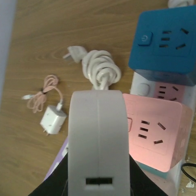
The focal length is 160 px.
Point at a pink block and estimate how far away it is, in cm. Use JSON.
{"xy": [157, 132], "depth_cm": 13.5}
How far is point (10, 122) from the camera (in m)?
0.45
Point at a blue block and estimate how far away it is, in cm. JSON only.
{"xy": [167, 39], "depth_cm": 14.2}
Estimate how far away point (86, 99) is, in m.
0.07
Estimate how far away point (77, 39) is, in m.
0.34
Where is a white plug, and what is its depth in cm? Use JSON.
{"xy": [53, 119], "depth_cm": 30.7}
